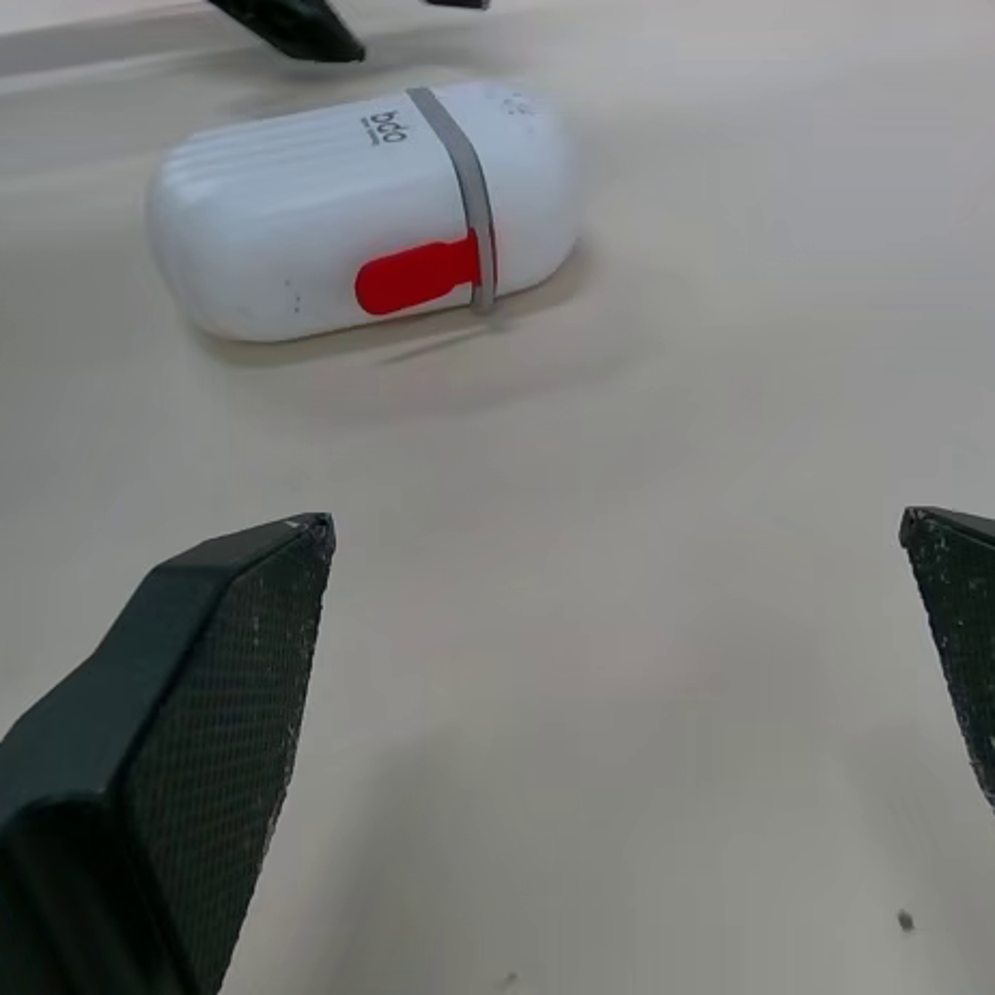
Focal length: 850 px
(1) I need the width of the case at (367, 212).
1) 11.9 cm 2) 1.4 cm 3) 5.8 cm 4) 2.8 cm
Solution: 3) 5.8 cm
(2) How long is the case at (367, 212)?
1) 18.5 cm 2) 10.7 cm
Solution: 2) 10.7 cm
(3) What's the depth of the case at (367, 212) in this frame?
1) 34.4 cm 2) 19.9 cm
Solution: 2) 19.9 cm
